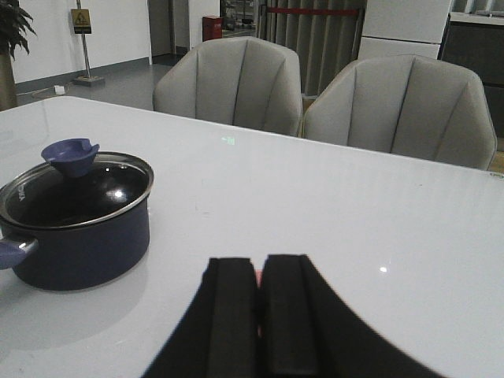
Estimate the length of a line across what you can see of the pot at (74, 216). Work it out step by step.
Actual size ≈ 17.1 cm
Edge pixels: (76, 139), (76, 289)
Size in pixels = 289 − 139 = 150 px
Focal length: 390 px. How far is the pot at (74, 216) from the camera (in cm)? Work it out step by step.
Depth = focal length × actual size / size in pixels = 390 × 17.1 / 150 = 44.5 cm
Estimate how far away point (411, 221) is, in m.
0.605
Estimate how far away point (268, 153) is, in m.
0.826
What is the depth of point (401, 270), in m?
0.500
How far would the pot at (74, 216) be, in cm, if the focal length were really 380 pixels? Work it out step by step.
Depth = focal length × actual size / size in pixels = 380 × 17.1 / 150 = 43.3 cm
